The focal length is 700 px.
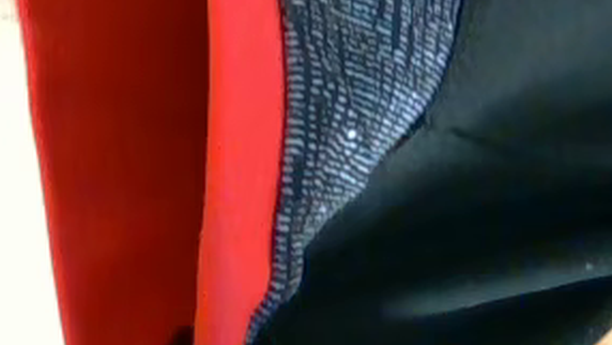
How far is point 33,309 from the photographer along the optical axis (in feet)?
0.847

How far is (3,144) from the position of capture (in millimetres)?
217

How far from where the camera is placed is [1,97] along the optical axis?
20.8cm

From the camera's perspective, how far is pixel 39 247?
0.801 feet

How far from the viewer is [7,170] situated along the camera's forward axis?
22.3 centimetres

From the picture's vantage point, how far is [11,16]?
195mm
